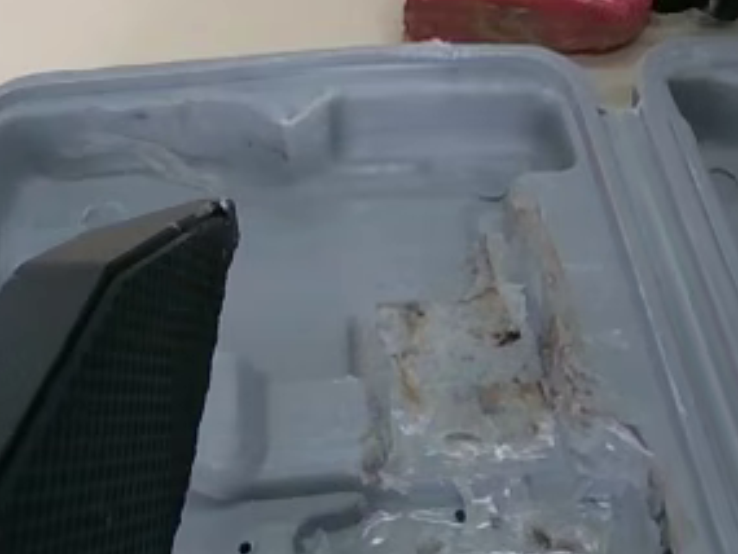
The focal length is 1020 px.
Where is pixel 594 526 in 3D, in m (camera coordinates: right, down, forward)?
(0.032, 0.035, 0.147)

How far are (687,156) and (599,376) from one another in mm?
51

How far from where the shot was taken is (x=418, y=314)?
0.173 metres

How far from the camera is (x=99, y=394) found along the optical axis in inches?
2.89

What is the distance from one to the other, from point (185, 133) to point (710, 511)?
11.9cm

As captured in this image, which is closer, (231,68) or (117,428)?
(117,428)

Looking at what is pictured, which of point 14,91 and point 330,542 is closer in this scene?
point 330,542

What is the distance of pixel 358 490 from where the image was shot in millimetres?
153

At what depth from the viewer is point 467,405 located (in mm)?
161

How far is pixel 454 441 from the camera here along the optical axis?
0.157m

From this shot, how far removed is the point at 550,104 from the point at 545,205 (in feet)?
0.091

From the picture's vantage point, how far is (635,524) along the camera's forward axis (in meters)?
0.146

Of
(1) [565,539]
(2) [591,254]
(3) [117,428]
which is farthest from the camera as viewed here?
(2) [591,254]

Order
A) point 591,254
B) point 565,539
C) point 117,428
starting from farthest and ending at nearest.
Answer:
point 591,254
point 565,539
point 117,428

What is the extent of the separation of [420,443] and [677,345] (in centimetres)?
4.4

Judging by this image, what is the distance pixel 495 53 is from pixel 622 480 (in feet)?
0.305

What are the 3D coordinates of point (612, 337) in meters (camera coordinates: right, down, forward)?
(0.040, 0.010, 0.165)

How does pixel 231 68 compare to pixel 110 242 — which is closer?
pixel 110 242

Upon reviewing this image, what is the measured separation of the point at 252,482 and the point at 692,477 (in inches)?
2.50

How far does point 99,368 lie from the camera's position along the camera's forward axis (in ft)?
0.240

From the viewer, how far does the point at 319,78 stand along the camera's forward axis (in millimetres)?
202

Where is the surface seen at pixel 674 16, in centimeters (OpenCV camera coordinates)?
(7.8, -6.6, 24.7)

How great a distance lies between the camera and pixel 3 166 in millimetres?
198
